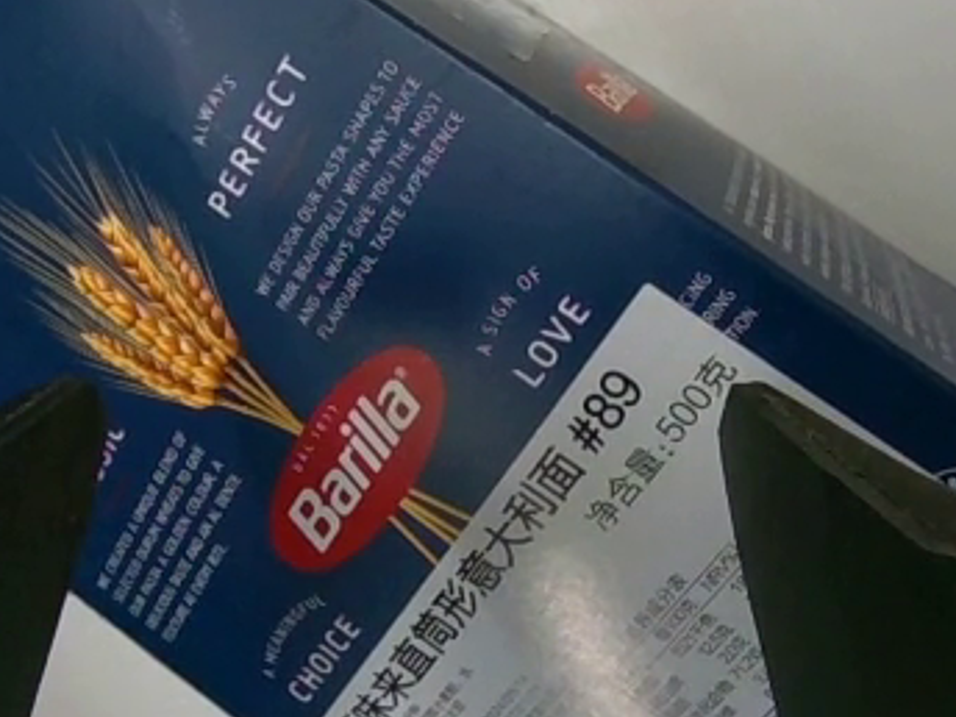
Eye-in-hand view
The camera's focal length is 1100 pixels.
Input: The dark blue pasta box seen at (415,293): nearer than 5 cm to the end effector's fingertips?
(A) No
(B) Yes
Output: B
